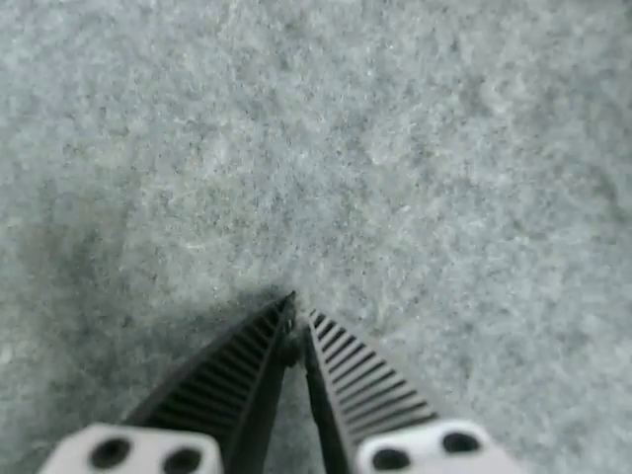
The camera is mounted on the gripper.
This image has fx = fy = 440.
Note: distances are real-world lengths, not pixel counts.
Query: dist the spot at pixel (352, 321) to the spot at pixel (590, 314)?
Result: 6.2 centimetres or so.
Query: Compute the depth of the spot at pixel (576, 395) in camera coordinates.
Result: I'd estimate 11.5 centimetres.
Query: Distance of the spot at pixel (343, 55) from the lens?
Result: Looks like 13.4 centimetres.
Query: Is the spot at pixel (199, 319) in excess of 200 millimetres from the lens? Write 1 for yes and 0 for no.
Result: 0
